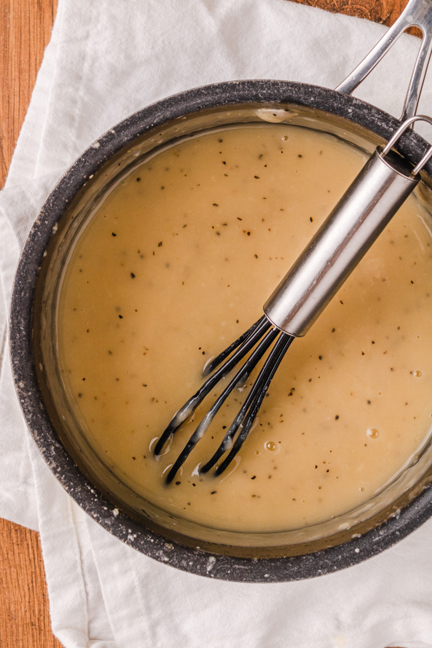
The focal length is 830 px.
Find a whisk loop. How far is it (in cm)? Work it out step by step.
Location: (250, 403)
Edge pixels: (168, 482), (275, 328)
Apparent size = √((275 − 168)² + (482 − 328)²) = 188 px
Real size ≈ 7.2 cm
Distance from the camera = focal length × real size ÷ apparent size = 830 × 7.2 ÷ 188 = 31.8 cm
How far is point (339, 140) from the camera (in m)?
0.325
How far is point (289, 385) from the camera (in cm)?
32.7
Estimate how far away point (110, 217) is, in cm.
32.3
